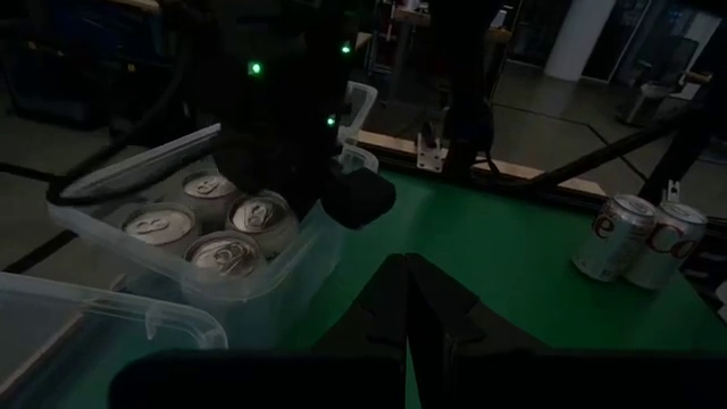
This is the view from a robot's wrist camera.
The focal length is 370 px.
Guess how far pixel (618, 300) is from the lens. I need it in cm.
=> 51.0 centimetres
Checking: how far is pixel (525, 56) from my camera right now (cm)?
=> 536.3 centimetres
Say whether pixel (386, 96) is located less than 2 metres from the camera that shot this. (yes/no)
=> No
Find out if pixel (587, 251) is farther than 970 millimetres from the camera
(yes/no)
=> No
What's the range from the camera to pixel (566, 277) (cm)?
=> 53.2 centimetres
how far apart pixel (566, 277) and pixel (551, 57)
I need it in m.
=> 5.713 metres
